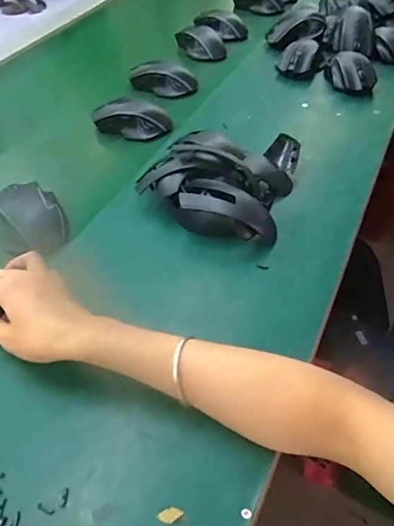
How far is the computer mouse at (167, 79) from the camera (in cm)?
76.2
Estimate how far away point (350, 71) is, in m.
0.763
